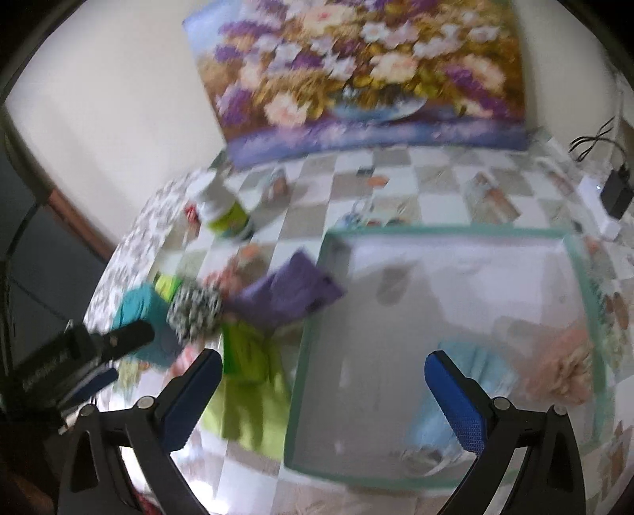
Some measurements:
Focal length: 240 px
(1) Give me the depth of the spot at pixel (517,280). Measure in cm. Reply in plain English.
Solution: That's 19.1 cm.
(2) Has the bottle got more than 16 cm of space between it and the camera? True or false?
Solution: true
